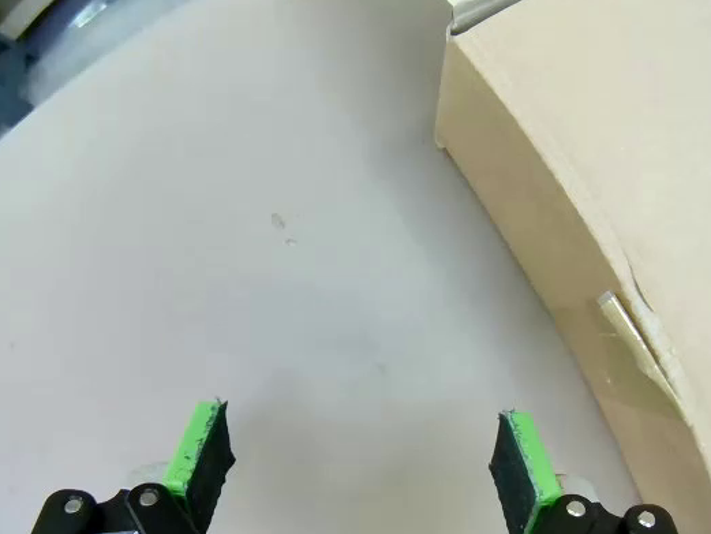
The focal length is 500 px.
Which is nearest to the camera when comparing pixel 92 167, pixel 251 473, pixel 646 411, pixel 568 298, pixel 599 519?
pixel 599 519

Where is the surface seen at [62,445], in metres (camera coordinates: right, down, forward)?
(-0.176, 0.106, 0.247)

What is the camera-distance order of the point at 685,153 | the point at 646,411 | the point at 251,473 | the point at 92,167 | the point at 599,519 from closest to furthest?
the point at 599,519 → the point at 685,153 → the point at 646,411 → the point at 251,473 → the point at 92,167

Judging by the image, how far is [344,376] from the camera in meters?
0.238

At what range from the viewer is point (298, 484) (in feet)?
0.758

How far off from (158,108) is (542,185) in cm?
22.8

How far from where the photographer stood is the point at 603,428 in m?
0.219

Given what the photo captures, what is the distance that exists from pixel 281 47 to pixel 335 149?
77 mm

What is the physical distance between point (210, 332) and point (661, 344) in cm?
20.6

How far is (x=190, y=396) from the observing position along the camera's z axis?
0.244m

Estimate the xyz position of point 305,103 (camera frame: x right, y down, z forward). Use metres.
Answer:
(-0.027, -0.091, 0.264)

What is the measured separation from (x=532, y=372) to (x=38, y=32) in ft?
5.939

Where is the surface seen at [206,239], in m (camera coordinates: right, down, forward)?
(-0.079, -0.015, 0.257)

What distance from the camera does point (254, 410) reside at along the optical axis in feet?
0.786

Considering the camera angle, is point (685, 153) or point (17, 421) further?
point (17, 421)

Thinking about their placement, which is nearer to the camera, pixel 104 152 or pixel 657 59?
pixel 657 59

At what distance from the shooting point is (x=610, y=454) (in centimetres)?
21.7

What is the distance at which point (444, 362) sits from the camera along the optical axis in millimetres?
234

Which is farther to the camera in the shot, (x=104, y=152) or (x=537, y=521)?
(x=104, y=152)

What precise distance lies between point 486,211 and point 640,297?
0.398 ft

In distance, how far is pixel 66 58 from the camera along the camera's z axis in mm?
1273

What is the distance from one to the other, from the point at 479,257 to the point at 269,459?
146 mm

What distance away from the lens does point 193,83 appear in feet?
0.900
